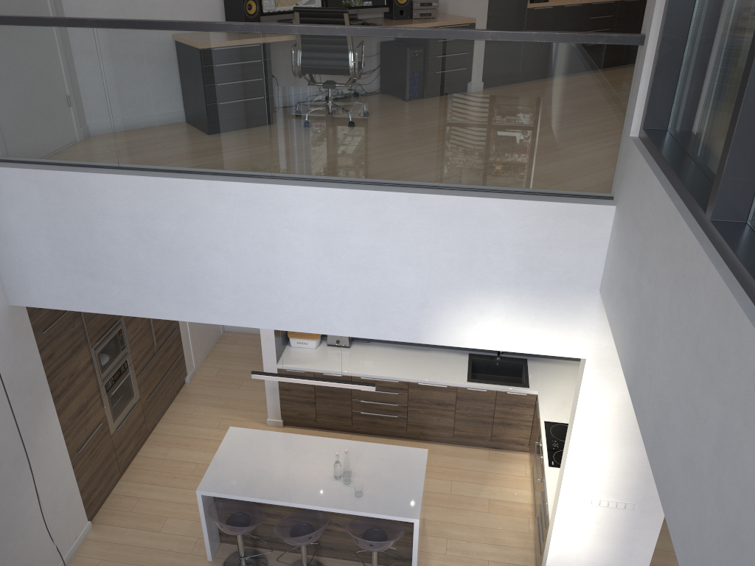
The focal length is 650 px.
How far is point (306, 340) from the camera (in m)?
7.168
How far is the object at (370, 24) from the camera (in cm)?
623.8
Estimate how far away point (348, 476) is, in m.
5.284
